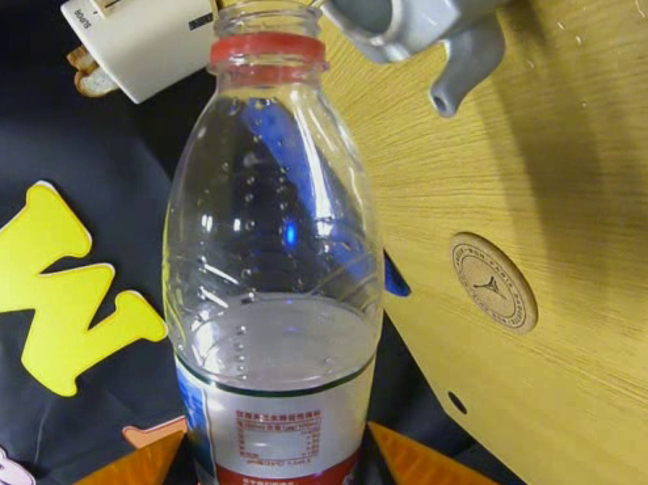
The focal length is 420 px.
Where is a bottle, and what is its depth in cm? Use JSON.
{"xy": [273, 236], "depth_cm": 9.5}
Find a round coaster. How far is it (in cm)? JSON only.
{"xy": [488, 275], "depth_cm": 30.6}
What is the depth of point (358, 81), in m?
0.28
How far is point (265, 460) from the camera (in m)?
0.11
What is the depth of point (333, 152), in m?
0.10
